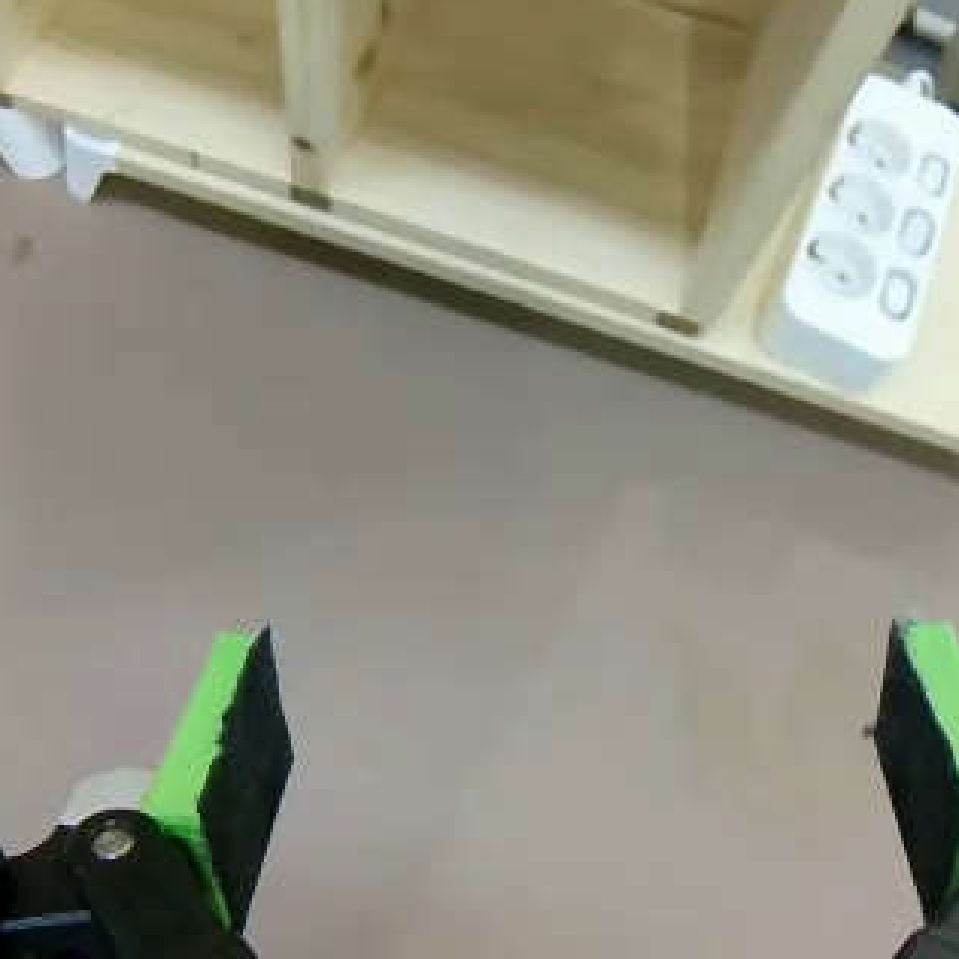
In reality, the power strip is 7 centimeters wide.
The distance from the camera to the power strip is 54 centimeters.
